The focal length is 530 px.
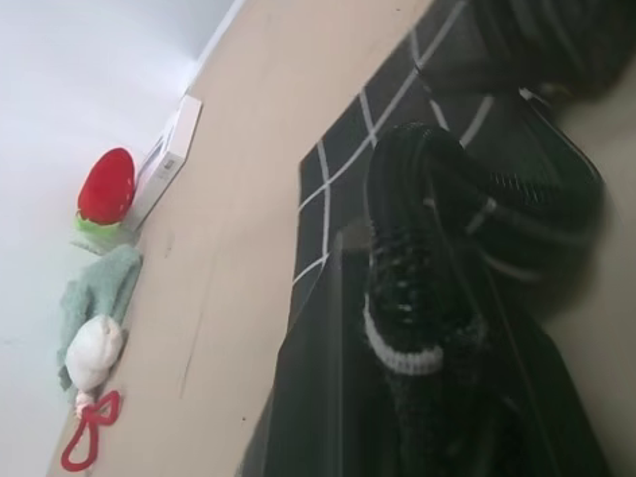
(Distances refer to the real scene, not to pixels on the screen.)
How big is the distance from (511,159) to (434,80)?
0.041m

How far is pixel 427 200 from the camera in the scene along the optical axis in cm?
7.1

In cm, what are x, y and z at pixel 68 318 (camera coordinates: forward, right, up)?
(53.6, -24.2, -7.7)

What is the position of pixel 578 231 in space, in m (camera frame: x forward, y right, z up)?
(0.098, 0.049, 0.001)

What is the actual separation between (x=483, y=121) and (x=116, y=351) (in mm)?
424

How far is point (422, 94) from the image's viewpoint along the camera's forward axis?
5.66 inches

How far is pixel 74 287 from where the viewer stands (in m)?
0.561

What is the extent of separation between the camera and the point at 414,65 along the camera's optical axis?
153 millimetres

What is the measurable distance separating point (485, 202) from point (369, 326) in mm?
42

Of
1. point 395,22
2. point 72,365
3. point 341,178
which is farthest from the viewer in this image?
point 72,365

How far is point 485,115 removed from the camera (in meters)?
0.117

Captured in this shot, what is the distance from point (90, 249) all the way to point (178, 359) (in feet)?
1.282

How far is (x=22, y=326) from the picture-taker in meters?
0.602

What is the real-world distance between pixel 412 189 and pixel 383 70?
0.403 feet

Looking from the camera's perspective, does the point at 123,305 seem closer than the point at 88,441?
No

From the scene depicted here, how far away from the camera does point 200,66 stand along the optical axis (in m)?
0.854

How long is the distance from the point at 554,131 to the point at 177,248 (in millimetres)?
380

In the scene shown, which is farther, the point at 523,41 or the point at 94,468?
the point at 94,468

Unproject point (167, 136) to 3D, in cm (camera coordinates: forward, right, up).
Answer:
(61.5, -17.1, 11.7)

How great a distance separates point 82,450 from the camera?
45.7cm

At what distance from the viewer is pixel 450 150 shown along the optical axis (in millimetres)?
90

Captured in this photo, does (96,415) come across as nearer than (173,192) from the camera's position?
Yes

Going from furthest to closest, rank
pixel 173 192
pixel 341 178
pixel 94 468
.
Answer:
pixel 173 192, pixel 94 468, pixel 341 178
